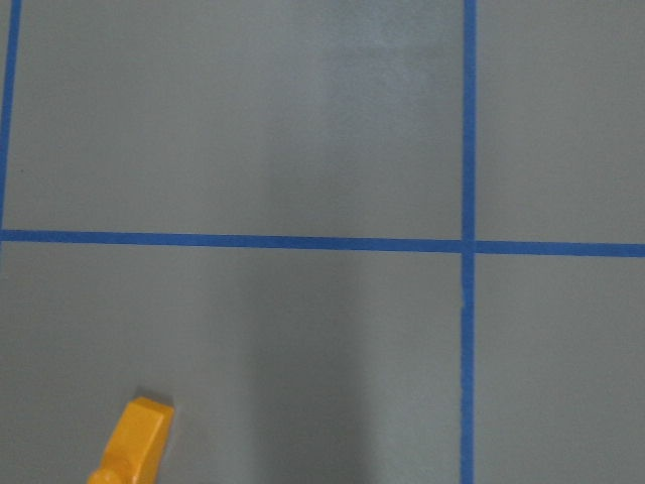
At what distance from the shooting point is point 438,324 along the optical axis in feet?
1.181

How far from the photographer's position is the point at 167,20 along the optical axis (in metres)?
0.400

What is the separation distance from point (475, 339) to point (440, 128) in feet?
0.546

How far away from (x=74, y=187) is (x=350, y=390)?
287 millimetres

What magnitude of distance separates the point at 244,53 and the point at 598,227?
12.34 inches

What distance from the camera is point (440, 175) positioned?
36.7 centimetres

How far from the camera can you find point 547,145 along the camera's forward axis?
360 mm

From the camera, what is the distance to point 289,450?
14.38 inches

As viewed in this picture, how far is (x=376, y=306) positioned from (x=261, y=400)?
0.388ft

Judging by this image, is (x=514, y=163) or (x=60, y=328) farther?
(x=60, y=328)

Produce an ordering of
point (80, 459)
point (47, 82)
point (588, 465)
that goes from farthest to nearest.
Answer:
point (47, 82) > point (80, 459) > point (588, 465)

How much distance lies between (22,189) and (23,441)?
8.40 inches

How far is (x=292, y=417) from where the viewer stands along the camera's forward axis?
0.367 metres

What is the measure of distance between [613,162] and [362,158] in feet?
0.626

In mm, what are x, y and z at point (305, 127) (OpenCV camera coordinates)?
(-15, -92, 381)

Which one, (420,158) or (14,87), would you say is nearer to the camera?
(420,158)

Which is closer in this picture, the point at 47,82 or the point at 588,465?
the point at 588,465

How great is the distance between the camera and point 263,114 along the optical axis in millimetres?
386

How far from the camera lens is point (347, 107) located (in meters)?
0.379

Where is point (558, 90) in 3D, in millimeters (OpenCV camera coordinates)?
(183, -117, 362)

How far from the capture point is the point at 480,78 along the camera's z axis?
0.369m

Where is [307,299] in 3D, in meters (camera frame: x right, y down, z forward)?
(-0.013, 0.047, 0.372)

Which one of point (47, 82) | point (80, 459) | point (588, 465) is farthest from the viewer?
point (47, 82)
